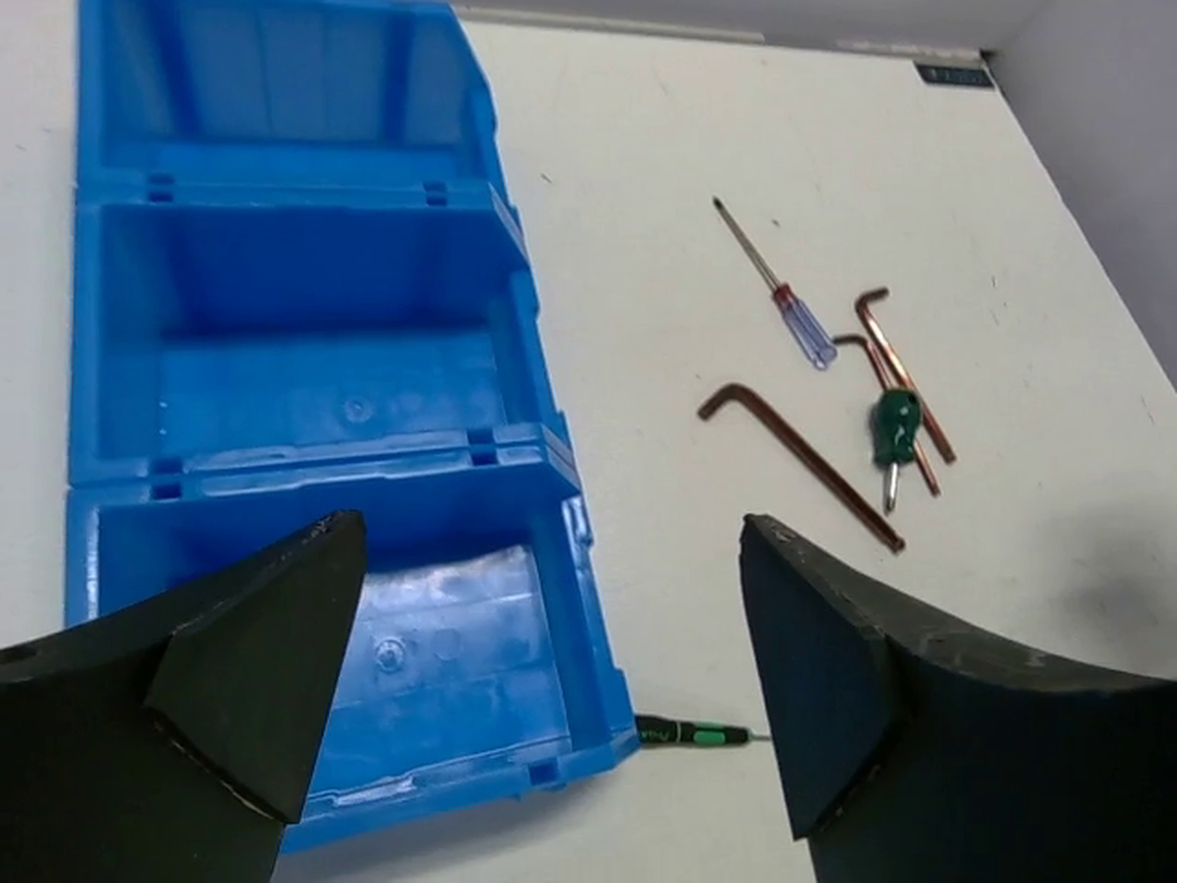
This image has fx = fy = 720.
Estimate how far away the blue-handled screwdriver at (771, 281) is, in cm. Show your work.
Real size ≈ 16.9 cm
Edges: (713, 202), (830, 363)
Size in pixels = √((830 − 713)² + (363 − 202)²) = 199 px
Depth = focal length × real size / size in pixels = 720 × 16.9 / 199 = 61.1 cm
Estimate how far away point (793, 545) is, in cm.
12.0
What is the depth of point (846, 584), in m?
0.102
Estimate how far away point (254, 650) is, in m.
0.100
